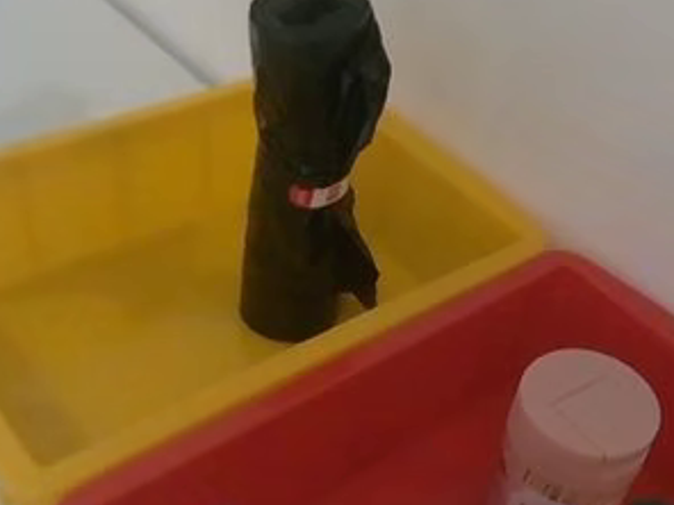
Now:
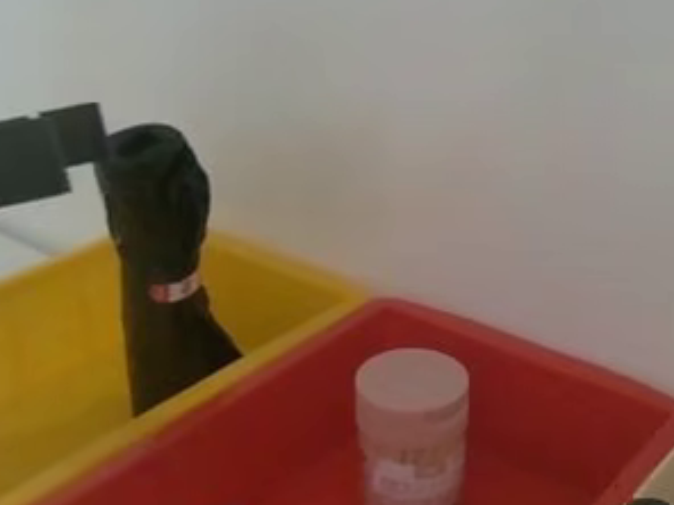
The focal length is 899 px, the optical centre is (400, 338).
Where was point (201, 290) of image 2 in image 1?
[349, 194]
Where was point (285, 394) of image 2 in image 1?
[425, 359]
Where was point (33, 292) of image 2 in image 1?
[152, 136]
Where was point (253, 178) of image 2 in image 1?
[439, 48]
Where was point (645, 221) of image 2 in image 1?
out of view
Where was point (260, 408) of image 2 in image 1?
[392, 374]
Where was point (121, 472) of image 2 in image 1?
[214, 445]
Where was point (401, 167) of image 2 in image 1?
[638, 95]
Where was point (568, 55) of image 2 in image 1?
out of view
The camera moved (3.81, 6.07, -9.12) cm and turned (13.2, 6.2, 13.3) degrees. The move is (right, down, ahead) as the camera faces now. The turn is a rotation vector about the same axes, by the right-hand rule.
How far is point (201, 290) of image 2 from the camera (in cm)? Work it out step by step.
In image 1: (349, 194)
Lens distortion: small
With the camera's turn undone = (349, 194) rotated by (-13.2, -6.2, -13.3) degrees = (244, 427)
Disparity in y = 427 − 290 = 137 px
Pixels from centre = 427 − 338 = 89 px
Depth = (focal length × move down − pixels from centre × move ahead) / disparity = (899 × 6.07 − 89 × (-9.12)) / 137 = (5456.93 − (-811.68)) / 137 = 6268.61 / 137 = 45.8 cm
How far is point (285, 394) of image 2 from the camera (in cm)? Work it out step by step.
In image 1: (425, 359)
Lens distortion: small
With the camera's turn undone = (425, 359) rotated by (-13.2, -6.2, -13.3) degrees = (356, 575)
Disparity in y = 575 − 394 = 181 px
Pixels from centre = 575 − 338 = 237 px
Depth = (focal length × move down − pixels from centre × move ahead) / disparity = (899 × 6.07 − 237 × (-9.12)) / 181 = (5456.93 − (-2161.44)) / 181 = 7618.37 / 181 = 42.1 cm
